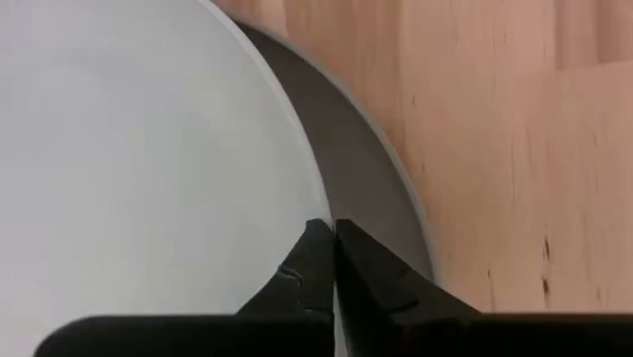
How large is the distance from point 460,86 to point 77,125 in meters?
0.150

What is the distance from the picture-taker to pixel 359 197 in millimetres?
155

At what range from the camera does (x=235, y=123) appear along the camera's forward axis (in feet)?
0.404

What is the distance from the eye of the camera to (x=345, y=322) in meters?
0.092

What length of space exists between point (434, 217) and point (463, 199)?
13mm

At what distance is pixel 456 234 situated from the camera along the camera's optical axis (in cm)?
14.7

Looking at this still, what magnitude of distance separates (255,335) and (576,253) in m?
0.144

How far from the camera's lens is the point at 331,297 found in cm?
6.6

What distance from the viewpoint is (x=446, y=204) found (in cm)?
14.8

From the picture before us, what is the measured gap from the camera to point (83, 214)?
14.8 cm

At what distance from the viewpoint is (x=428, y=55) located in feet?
0.487

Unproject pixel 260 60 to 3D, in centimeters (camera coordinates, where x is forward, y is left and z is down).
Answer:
(11.5, 1.7, -3.6)

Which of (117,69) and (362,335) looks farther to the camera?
(117,69)

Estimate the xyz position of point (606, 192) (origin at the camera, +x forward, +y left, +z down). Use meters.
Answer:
(0.137, -0.102, 0.005)

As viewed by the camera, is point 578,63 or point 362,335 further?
point 578,63

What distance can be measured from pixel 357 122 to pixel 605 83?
88 millimetres

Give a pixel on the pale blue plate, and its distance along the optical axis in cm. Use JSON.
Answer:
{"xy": [96, 148], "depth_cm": 14.4}
